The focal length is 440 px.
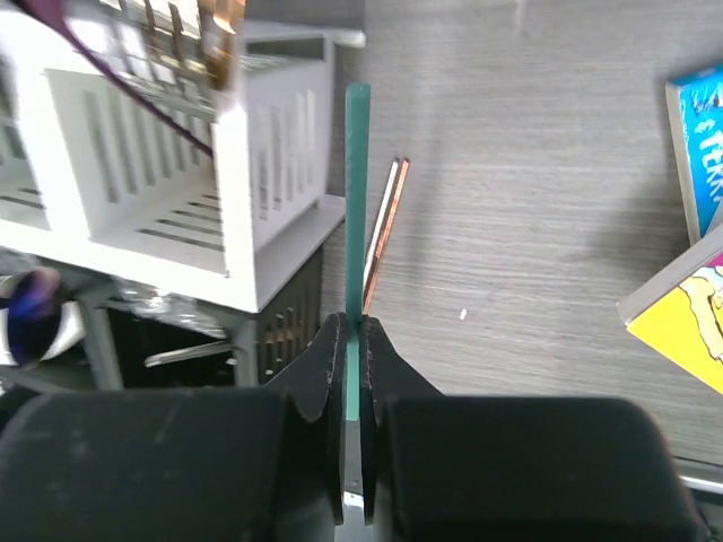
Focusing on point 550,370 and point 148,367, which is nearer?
point 148,367

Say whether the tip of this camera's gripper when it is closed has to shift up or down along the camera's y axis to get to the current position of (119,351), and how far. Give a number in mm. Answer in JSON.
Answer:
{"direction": "down", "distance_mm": 26}

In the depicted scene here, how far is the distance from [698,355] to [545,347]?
3.83 inches

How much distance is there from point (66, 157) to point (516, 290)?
254 millimetres

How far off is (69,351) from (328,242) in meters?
0.187

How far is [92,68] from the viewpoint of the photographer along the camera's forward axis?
0.156 meters

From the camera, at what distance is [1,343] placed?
0.154 m

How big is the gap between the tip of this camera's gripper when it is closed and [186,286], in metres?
0.088

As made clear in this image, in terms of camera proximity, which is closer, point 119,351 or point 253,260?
point 253,260

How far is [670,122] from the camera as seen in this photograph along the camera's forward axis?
0.708ft

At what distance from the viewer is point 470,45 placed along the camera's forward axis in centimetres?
23.0

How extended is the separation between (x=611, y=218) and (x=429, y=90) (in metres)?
0.126

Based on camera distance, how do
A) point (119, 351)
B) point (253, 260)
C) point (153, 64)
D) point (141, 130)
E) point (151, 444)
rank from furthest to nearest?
point (119, 351) > point (141, 130) > point (253, 260) > point (153, 64) > point (151, 444)

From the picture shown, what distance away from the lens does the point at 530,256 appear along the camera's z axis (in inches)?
10.78

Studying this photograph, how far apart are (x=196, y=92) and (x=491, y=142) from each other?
17.6 cm

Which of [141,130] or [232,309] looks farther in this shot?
[141,130]

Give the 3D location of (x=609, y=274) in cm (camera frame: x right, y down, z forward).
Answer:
(14.8, 0.3, 26.4)

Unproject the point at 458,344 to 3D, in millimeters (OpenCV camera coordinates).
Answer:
(69, 54, 321)

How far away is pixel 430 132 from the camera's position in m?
0.257

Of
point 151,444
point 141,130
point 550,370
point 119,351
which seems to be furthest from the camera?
point 550,370

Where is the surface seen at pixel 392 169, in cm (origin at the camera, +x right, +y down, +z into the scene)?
(1.8, -6.2, 27.4)

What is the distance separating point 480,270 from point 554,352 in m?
0.079

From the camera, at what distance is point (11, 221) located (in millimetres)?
211

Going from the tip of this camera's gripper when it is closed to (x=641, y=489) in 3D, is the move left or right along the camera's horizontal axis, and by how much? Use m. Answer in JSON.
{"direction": "right", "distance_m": 0.022}

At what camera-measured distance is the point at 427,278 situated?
30.3 cm

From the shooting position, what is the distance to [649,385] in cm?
29.0

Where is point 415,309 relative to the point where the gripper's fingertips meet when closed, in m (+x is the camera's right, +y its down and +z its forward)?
(0.040, 0.010, 0.169)
